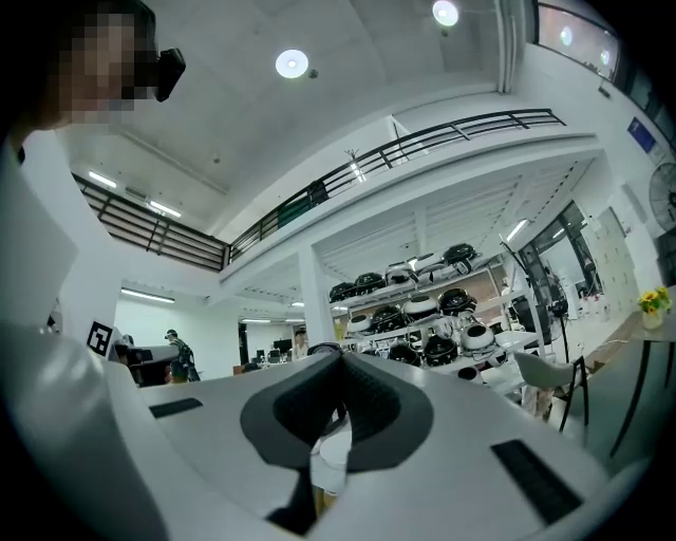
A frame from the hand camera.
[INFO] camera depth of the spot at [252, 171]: 3.72 m
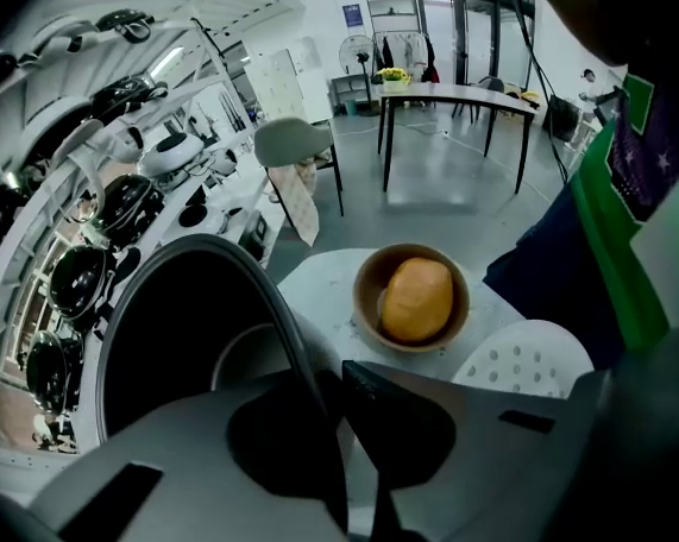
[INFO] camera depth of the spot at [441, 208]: 1.29 m
